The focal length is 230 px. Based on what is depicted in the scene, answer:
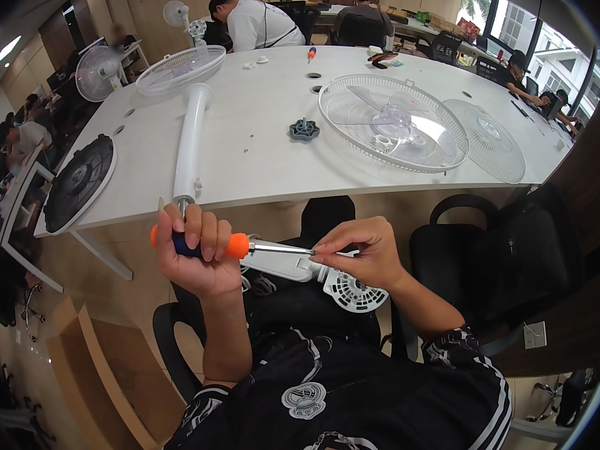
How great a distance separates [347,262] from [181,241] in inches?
7.16

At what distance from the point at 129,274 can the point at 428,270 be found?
1580 millimetres

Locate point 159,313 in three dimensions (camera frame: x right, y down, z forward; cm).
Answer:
(-32.0, 20.3, 43.0)

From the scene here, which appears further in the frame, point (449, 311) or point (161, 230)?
point (449, 311)

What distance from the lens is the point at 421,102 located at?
639mm

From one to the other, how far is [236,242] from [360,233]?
0.13 metres

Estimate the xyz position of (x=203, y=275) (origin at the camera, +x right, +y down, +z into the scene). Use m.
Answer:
(-0.096, 0.051, 0.214)

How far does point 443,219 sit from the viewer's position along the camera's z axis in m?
0.85

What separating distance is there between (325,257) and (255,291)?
16.31 inches

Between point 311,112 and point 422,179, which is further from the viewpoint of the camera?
point 311,112

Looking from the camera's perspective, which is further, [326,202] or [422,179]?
[326,202]

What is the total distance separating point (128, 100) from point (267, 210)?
41.89 inches

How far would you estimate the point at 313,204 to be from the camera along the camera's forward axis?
1.19 m

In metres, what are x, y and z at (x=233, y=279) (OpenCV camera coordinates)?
(-0.073, 0.060, 0.239)

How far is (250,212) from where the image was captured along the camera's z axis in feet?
4.38

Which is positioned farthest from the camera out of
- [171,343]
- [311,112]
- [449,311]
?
[311,112]

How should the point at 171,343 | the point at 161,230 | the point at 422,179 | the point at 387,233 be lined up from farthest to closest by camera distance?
1. the point at 422,179
2. the point at 171,343
3. the point at 387,233
4. the point at 161,230

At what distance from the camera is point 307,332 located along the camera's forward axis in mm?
379

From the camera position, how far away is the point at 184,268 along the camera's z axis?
0.653 feet

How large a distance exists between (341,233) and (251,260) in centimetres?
34.1

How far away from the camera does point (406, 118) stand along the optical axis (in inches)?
21.90

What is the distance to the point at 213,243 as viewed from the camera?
0.21 meters

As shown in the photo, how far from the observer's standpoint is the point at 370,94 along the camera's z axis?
0.68 m
